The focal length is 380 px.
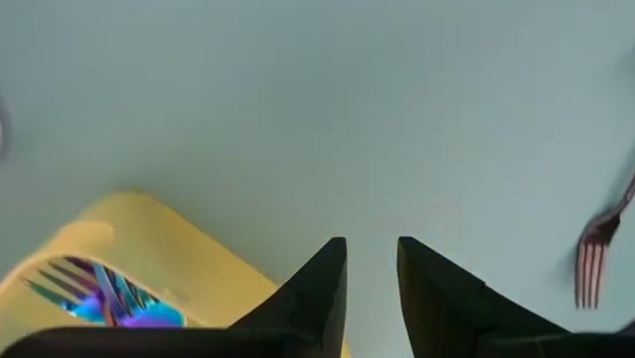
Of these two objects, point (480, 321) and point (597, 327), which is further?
point (597, 327)

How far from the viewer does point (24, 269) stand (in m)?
0.121

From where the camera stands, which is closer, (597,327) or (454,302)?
(454,302)

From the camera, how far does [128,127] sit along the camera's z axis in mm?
173

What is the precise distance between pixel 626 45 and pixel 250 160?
210 mm

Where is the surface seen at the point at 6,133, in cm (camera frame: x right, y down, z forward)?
(-13.3, -2.0, 16.6)

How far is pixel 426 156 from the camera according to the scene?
203mm

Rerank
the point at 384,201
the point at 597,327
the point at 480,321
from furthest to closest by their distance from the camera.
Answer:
the point at 597,327 → the point at 384,201 → the point at 480,321

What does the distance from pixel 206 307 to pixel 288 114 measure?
0.304ft

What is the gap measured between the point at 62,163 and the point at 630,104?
0.995 ft

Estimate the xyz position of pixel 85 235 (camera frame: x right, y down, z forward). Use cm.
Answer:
(-8.1, 2.0, 13.4)

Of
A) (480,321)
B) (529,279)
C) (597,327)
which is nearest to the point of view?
(480,321)

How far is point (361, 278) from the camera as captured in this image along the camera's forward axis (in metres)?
0.230

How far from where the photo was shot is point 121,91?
166 millimetres

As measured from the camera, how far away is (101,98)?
166 mm

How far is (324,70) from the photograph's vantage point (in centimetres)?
17.6

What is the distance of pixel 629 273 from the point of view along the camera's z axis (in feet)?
0.885

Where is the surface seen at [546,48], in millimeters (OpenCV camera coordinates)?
(118, -67, 188)

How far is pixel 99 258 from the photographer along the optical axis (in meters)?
0.123

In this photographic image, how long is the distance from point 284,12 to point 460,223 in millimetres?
154

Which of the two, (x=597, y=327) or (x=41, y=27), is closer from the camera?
(x=41, y=27)

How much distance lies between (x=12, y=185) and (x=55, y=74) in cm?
5.7

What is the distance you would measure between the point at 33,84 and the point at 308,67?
0.376 ft
